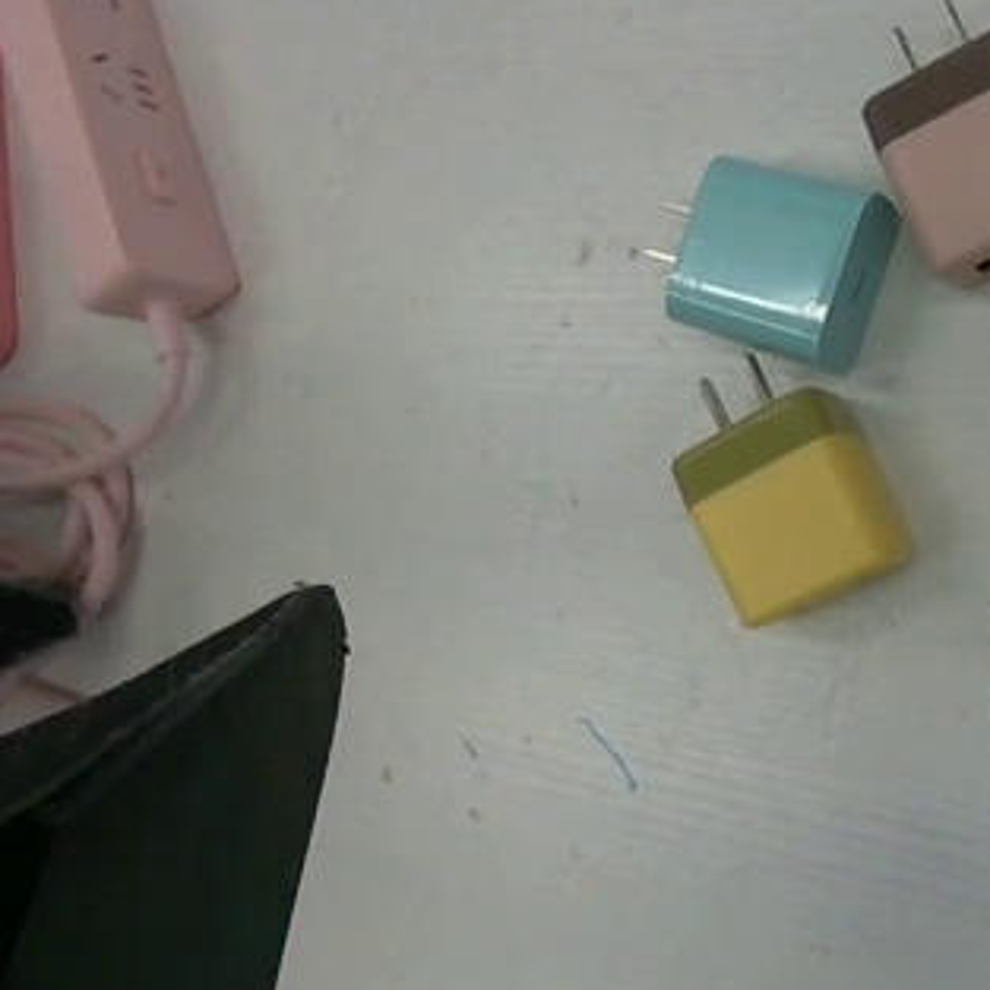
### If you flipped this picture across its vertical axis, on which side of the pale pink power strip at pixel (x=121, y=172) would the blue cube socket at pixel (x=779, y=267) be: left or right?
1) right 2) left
2

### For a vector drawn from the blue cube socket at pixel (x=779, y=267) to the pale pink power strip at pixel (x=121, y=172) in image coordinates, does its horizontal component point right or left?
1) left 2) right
1

